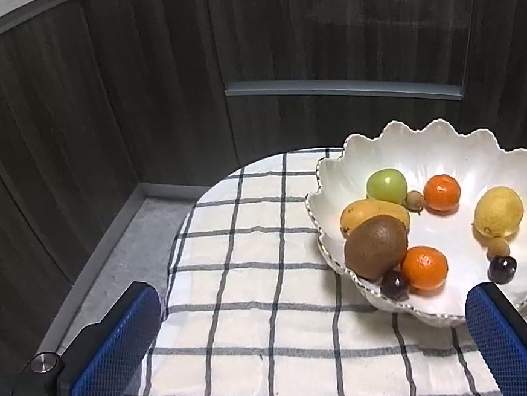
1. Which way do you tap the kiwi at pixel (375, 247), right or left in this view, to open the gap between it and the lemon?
left
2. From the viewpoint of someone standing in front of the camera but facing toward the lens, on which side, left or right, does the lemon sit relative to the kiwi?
left
